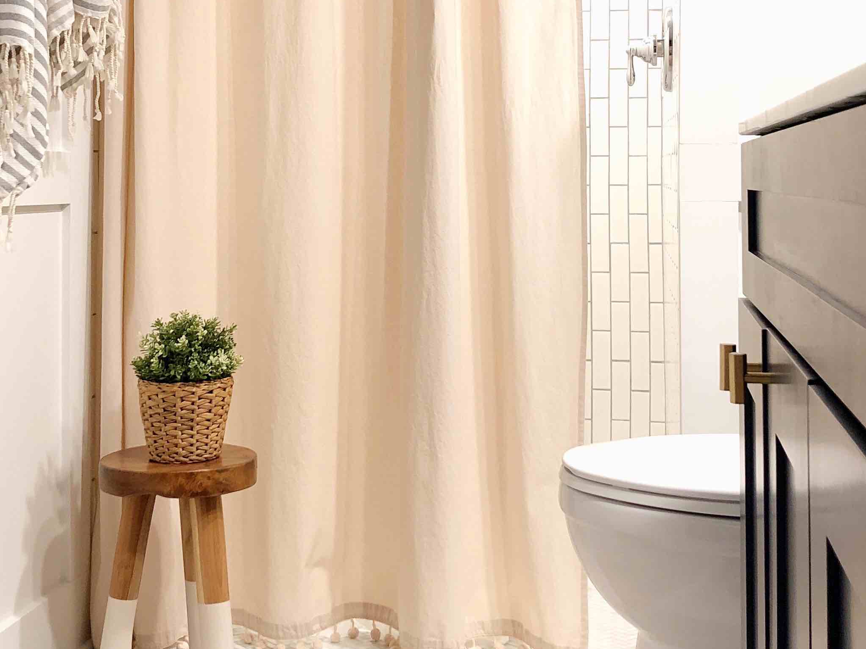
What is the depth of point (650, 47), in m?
2.406
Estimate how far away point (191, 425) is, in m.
1.999
